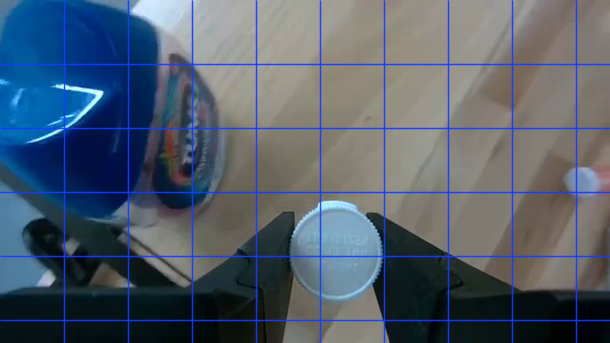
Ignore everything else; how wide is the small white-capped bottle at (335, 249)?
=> 2.6 centimeters.
